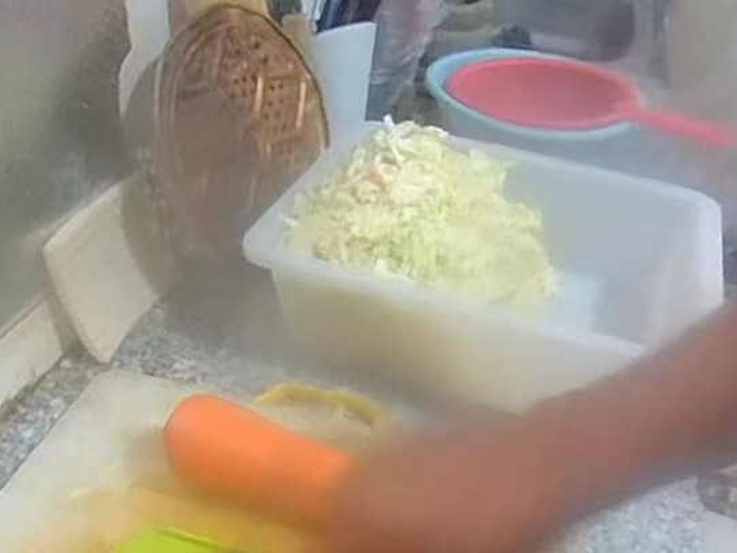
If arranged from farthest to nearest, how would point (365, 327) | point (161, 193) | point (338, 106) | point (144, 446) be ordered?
point (338, 106)
point (161, 193)
point (365, 327)
point (144, 446)

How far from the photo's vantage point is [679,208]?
72.2cm

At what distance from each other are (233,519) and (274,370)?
5.77 inches

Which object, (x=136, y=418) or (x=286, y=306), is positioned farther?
(x=286, y=306)

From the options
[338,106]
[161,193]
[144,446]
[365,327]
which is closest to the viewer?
[144,446]

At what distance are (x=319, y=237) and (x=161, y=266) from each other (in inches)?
6.60

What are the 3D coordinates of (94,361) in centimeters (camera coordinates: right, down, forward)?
(-22.4, 6.9, 63.4)

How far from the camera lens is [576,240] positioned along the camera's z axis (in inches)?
28.01

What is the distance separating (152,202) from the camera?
66.9 cm

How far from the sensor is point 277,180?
73.7cm

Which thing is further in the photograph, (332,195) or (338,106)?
(338,106)

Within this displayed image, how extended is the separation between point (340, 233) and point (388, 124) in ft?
0.602

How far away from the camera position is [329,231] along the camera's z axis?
1.988ft

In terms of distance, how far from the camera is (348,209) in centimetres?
61.8

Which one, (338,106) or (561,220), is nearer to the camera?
(561,220)

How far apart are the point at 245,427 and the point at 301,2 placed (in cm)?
59.5

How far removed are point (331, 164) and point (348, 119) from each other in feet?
0.416

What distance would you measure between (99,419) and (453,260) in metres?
0.291

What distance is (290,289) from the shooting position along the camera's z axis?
2.007ft

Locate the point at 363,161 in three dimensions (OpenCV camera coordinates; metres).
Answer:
(-0.004, -0.101, 0.676)

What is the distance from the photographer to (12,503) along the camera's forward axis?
50.0cm

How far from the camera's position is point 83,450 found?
0.537 m

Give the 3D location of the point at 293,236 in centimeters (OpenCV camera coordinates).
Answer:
(-6.0, -3.2, 61.1)
